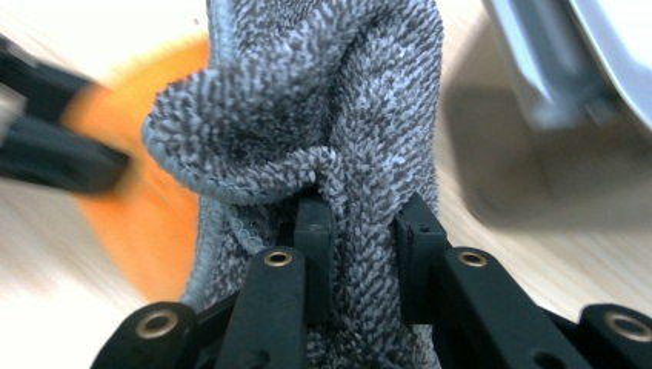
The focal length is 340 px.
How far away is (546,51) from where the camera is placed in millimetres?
132

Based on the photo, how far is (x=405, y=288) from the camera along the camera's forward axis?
0.248 feet

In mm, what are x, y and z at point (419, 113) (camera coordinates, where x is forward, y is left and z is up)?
(87, -24, 19)

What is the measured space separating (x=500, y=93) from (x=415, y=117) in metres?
0.230

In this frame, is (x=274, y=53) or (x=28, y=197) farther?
(x=28, y=197)

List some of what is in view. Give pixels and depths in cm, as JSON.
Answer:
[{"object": "grey towel", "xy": [339, 116], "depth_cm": 8.9}]

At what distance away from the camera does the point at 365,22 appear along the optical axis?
0.277 ft

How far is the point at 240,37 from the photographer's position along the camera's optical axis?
8.7 cm

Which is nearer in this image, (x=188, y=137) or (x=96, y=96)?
(x=188, y=137)

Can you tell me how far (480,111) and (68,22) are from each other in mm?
302

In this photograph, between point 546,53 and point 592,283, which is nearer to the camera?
point 546,53

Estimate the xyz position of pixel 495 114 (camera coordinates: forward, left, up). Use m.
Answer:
(0.263, -0.135, 0.055)

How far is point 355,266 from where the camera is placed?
0.080 metres

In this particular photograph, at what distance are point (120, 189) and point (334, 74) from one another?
0.229ft

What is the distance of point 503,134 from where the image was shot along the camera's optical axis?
10.09 inches

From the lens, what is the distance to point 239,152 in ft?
0.271

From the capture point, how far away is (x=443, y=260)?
0.229 feet

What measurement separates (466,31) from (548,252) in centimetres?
20.0
